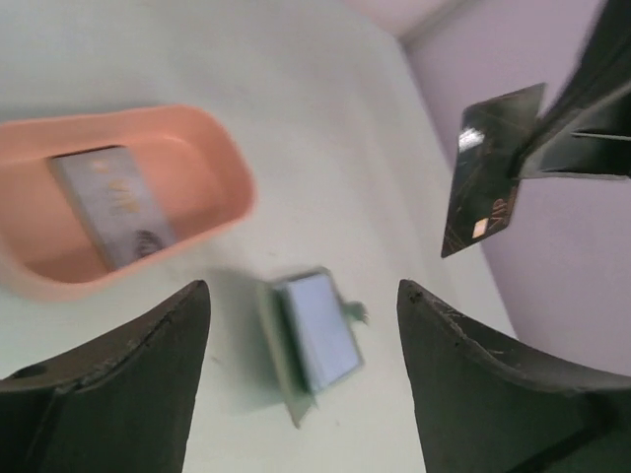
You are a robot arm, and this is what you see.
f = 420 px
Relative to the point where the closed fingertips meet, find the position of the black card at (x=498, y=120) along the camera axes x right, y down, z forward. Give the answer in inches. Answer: (3.4, -2.8, 1.6)
